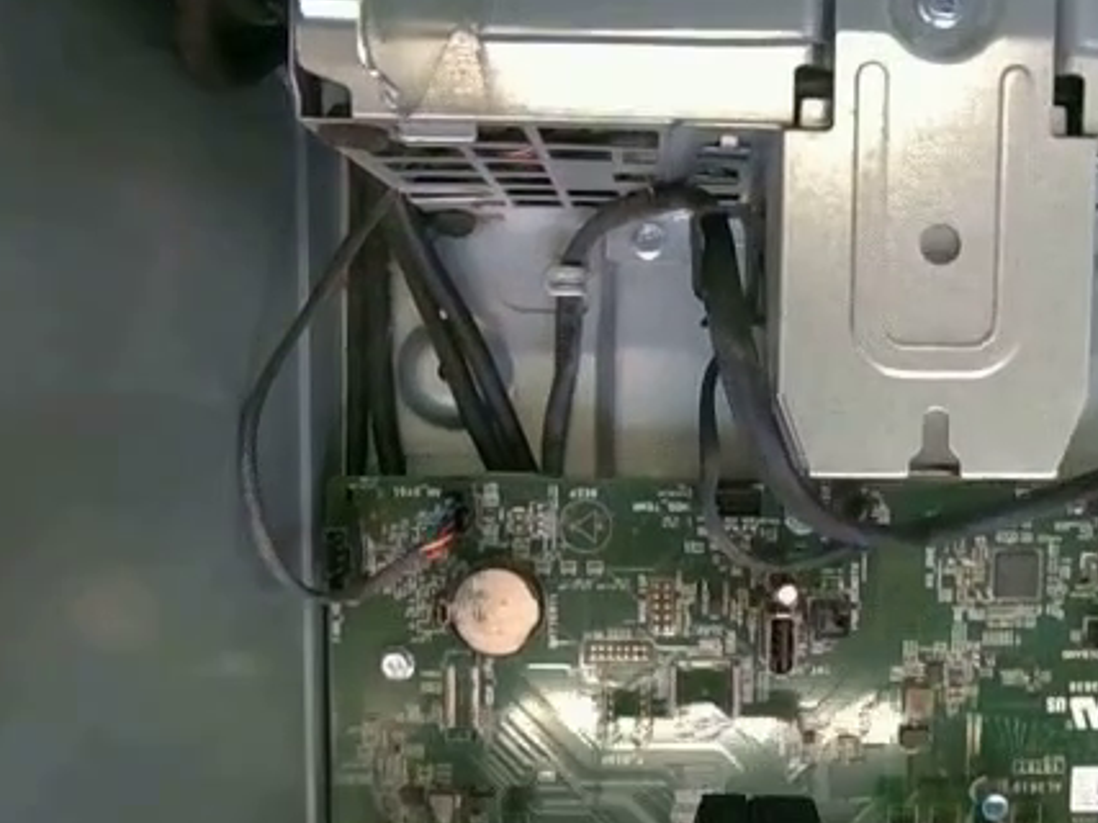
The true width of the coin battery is 2.1 cm.
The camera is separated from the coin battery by 23.6 cm.
